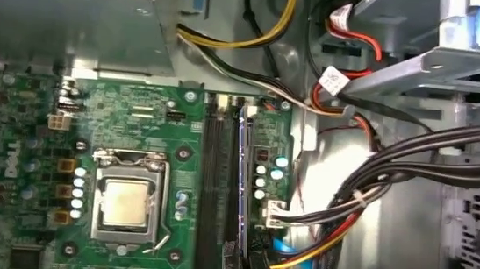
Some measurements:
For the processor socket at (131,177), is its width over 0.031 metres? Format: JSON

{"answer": true}

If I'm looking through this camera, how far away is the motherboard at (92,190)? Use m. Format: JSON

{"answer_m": 0.249}

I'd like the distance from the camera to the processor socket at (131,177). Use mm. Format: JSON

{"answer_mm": 250}

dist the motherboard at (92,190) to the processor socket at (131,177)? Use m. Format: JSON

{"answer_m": 0.029}

